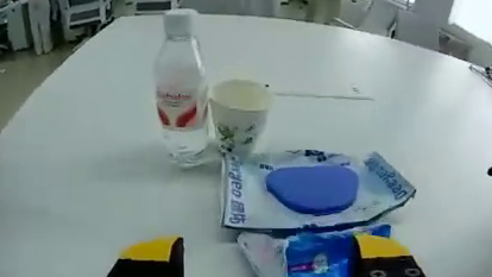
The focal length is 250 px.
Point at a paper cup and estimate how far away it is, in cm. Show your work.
Pixel: (240, 101)
Edges: (231, 152), (243, 79)
Apparent size = sqrt((243 - 231)^2 + (152 - 79)^2) = 74 px
Physical size: about 9.0 cm
Depth = focal length * physical size / apparent size = 250 * 9.0 / 74 = 30.4 cm
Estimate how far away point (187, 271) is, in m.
0.191
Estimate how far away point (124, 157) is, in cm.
28.5
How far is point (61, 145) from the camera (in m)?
0.276
